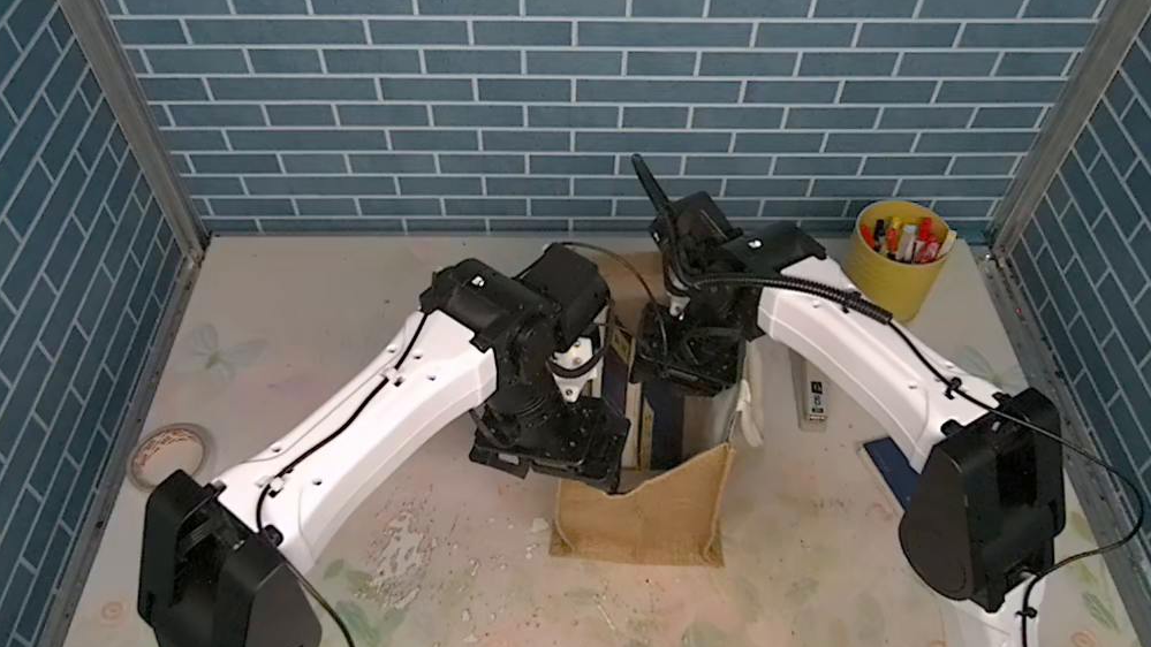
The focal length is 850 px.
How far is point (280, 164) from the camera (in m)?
1.175
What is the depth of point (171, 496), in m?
0.464
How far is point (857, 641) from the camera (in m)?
0.872
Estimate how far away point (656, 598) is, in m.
0.902
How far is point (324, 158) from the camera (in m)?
1.163
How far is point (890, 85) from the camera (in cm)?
107.4
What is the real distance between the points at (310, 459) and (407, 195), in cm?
78.6
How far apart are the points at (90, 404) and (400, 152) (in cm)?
49.6
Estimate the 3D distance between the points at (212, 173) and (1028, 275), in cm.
117.5
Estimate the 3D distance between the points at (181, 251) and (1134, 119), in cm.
127.3
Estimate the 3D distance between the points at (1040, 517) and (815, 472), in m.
0.439
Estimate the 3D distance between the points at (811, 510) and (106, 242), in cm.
90.8
